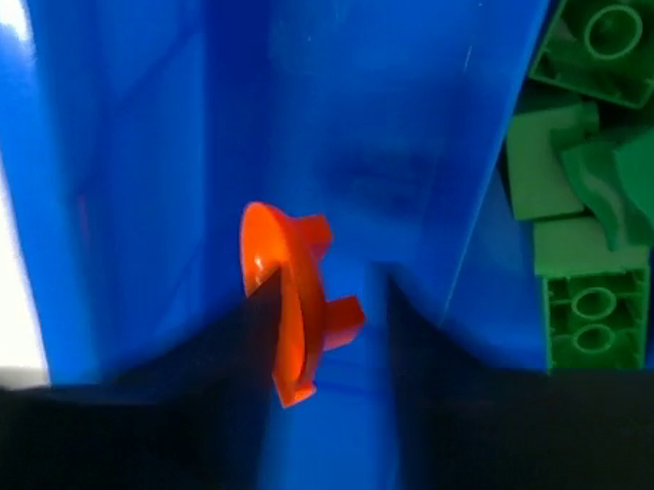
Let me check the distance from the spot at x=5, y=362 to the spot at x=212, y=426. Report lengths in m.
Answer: 0.225
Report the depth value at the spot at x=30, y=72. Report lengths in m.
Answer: 0.091
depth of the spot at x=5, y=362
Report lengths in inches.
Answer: 10.7
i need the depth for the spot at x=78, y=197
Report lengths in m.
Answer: 0.112
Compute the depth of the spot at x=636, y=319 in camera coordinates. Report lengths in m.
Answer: 0.178
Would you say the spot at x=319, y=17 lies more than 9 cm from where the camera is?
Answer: yes
